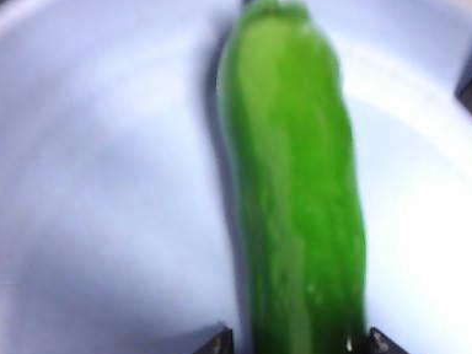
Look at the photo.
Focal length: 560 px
(1) How far away from the viewer does the glossy green pepper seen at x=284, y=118 sit in m?
Solution: 0.13
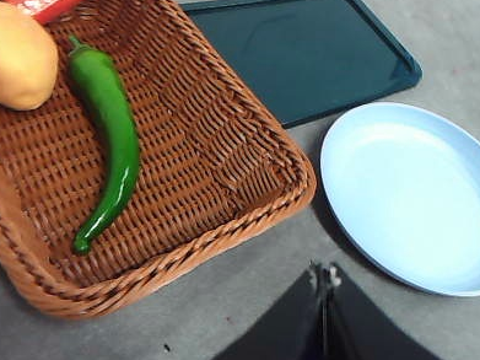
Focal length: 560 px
(2) How far away from the viewer does the green pepper sit in m?
Solution: 0.40
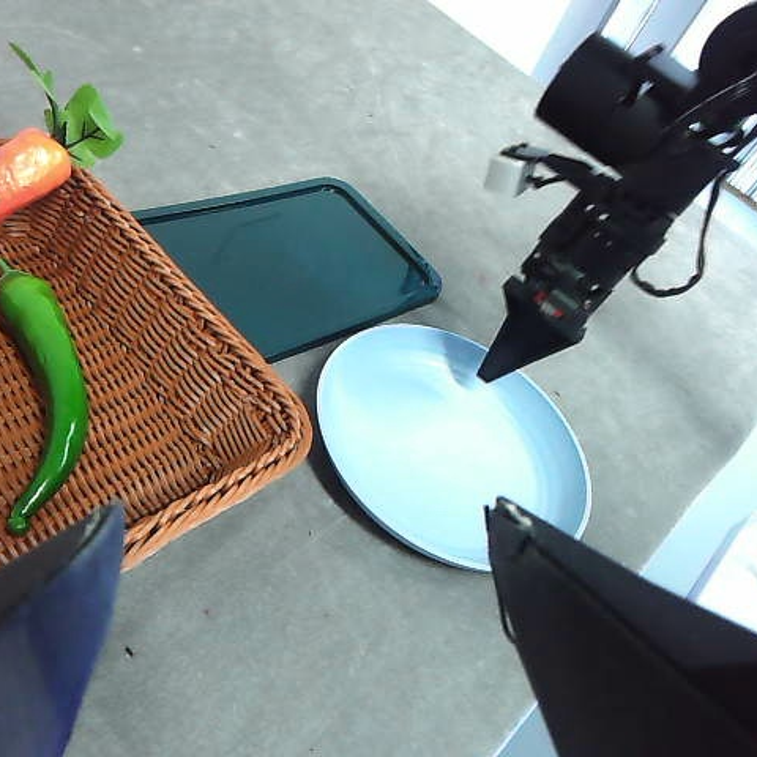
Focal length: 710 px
(3) How far away from the viewer does the wicker basket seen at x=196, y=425 sit in m?
Solution: 0.43
